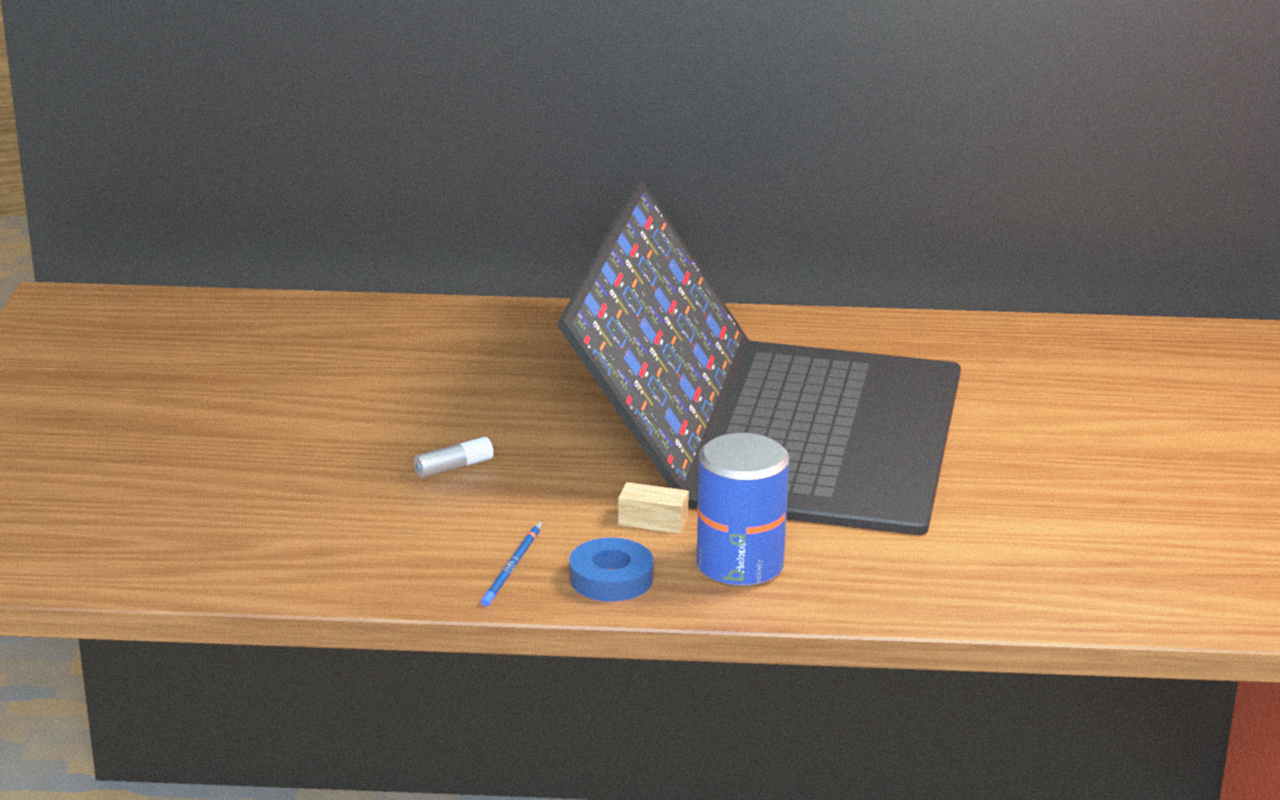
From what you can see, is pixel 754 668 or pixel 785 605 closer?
pixel 785 605

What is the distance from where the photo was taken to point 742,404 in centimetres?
221.3

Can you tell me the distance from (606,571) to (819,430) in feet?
1.053

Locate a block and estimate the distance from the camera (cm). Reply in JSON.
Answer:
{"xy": [653, 508], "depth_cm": 202.6}

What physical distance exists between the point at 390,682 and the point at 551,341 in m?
0.613

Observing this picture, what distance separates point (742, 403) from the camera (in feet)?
7.267

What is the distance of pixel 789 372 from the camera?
2.273 meters

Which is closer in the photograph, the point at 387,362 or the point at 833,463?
the point at 833,463

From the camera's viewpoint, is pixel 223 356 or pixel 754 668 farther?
pixel 754 668

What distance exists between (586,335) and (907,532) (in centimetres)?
32.5

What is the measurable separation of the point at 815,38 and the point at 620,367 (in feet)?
1.655

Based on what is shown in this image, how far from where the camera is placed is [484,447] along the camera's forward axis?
2.126 metres

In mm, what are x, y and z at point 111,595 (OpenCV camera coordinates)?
(-435, 161, 1935)

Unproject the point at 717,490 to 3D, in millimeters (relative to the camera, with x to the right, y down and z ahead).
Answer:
(63, 74, 1916)

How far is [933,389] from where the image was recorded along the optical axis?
224.6cm

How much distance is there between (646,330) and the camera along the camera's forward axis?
2.139m

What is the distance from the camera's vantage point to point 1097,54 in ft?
7.787

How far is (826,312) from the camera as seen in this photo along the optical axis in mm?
2420
